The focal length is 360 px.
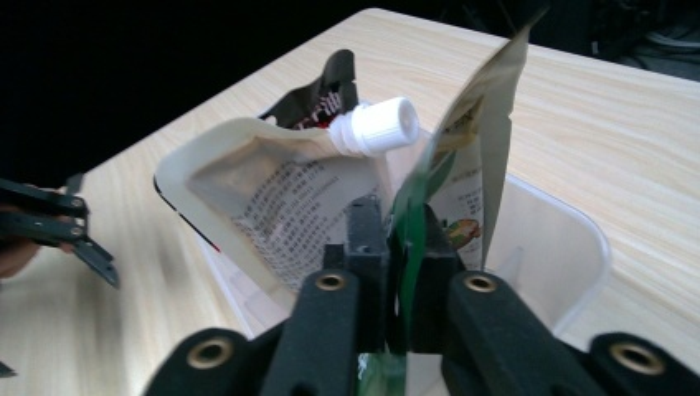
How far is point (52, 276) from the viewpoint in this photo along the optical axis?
36.2 centimetres

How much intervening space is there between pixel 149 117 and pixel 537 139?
590 millimetres

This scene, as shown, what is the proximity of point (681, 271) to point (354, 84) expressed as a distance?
215 mm

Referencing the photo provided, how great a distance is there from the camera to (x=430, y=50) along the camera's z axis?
0.446 m

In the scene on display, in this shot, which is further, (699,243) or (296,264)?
(699,243)

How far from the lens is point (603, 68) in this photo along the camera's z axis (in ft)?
1.113

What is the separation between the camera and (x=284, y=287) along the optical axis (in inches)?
6.66

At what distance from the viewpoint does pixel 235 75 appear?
25.68 inches

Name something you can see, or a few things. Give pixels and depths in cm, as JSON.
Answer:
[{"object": "green pouch", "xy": [461, 165], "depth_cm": 11.7}]

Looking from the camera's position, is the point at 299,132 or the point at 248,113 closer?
the point at 299,132

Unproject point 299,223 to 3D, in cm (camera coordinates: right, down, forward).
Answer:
(-2.2, 1.1, 15.6)

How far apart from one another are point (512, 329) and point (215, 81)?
69.1cm

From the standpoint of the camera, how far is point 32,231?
246 millimetres

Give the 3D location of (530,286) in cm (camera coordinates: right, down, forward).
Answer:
(10.0, 4.9, 19.7)

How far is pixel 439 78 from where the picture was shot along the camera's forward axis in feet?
1.314

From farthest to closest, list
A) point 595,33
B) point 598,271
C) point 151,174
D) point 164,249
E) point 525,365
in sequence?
point 595,33
point 151,174
point 164,249
point 598,271
point 525,365

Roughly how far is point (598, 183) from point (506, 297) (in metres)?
0.247

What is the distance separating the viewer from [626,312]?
7.80 inches
